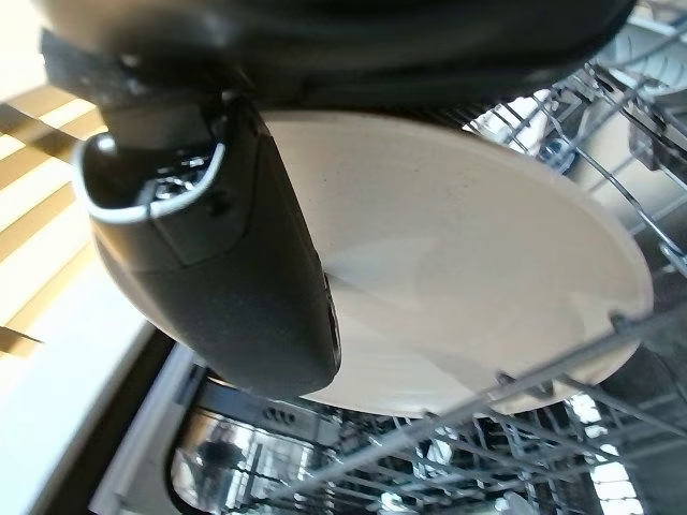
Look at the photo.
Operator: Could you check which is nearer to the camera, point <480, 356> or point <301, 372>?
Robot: Point <301, 372>
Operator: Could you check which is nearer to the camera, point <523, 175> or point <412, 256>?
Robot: Point <523, 175>
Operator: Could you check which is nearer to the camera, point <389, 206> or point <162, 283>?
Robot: Point <162, 283>
